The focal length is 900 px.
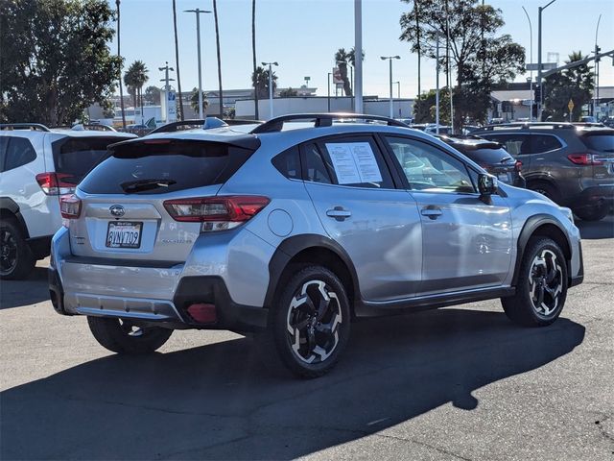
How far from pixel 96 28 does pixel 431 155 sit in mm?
26904

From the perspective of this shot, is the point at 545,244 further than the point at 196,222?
Yes

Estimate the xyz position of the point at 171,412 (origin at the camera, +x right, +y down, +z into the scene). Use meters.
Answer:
(-0.81, 1.09, 5.39)

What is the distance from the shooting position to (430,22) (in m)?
53.2

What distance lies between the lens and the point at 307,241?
230 inches

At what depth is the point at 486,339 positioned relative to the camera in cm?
720

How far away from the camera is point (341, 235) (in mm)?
6102

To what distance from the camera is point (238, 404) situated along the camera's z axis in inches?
217

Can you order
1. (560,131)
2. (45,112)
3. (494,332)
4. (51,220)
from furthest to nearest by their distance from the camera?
(45,112) → (560,131) → (51,220) → (494,332)

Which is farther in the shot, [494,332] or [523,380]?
[494,332]

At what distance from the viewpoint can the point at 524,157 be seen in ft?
54.9

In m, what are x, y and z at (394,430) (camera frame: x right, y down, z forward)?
(0.48, 1.10, 4.98)

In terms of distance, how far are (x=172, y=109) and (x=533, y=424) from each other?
112ft

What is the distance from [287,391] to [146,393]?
3.00ft

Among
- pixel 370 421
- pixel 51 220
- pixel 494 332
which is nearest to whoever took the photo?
pixel 370 421

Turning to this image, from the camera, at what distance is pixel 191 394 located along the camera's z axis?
5.78 meters

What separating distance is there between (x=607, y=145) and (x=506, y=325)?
30.1 feet

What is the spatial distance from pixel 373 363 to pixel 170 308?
1.68m

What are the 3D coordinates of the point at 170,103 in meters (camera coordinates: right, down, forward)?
(-5.74, -5.34, 37.88)

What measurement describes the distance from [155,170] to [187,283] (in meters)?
0.90

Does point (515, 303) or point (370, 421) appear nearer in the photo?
point (370, 421)

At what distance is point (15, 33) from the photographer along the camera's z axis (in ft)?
98.7

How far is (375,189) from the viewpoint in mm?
6492
